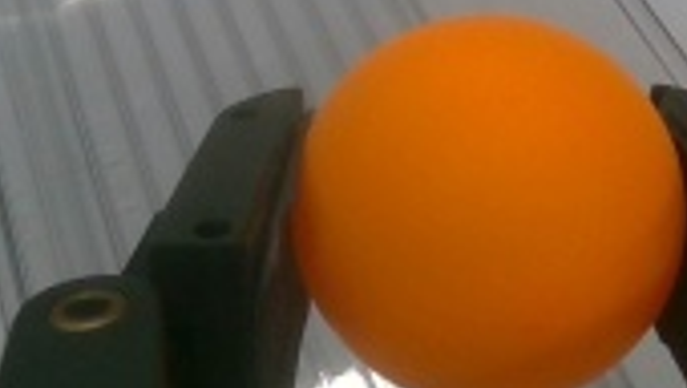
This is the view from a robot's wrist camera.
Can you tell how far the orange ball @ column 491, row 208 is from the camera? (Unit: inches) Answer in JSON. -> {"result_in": 2.6}
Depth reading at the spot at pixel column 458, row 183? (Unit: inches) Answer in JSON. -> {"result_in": 2.7}
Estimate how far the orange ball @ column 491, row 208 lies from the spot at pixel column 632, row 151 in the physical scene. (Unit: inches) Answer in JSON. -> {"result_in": 0.5}
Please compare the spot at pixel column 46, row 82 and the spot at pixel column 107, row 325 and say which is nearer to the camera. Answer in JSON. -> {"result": "spot at pixel column 107, row 325"}
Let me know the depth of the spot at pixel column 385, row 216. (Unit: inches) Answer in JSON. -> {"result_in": 2.8}
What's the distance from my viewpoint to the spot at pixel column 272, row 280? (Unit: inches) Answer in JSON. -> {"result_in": 3.1}
